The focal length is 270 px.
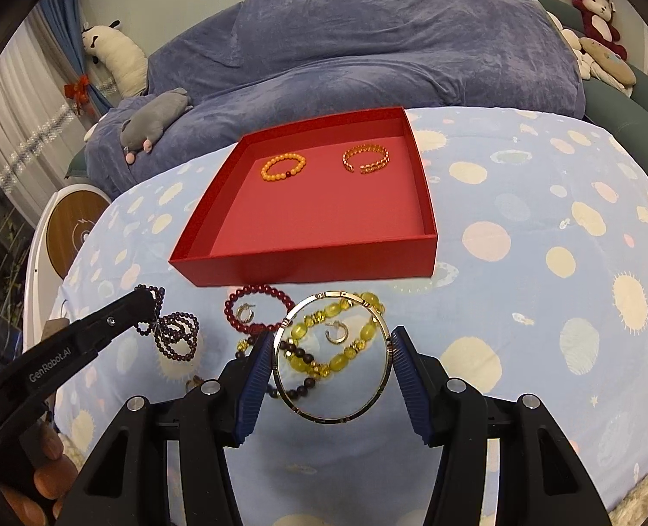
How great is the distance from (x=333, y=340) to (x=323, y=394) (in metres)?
0.04

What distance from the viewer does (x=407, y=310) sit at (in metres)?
0.19

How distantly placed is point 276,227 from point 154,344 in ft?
0.62

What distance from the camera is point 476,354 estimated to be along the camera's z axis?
15.8cm

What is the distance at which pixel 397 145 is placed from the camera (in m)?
0.33

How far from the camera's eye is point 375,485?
0.12 meters

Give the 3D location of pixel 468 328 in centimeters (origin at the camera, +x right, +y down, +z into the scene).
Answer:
(10.6, 4.8, 17.1)

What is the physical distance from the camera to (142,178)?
0.94 metres

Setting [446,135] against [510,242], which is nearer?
[510,242]

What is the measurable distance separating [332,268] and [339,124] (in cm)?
23.6

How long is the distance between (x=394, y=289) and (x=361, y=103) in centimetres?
74.7

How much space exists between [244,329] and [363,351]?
0.340ft

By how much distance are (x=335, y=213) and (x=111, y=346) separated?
1.086 ft

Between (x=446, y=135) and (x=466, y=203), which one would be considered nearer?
(x=466, y=203)

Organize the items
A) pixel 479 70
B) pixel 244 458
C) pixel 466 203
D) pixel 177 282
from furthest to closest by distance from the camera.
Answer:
pixel 479 70, pixel 177 282, pixel 466 203, pixel 244 458

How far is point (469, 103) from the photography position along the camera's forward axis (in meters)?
0.66

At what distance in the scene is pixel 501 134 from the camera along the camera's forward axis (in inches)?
11.78

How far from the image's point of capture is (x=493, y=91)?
61.2 centimetres

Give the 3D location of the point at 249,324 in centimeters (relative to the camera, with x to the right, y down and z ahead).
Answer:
(-6.6, 5.4, 22.5)

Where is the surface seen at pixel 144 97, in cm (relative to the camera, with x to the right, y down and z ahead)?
(-106.6, -98.6, 108.1)

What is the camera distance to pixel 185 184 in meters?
0.44

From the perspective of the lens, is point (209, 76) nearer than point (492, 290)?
No

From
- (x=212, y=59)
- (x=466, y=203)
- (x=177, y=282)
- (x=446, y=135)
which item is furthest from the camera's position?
(x=212, y=59)
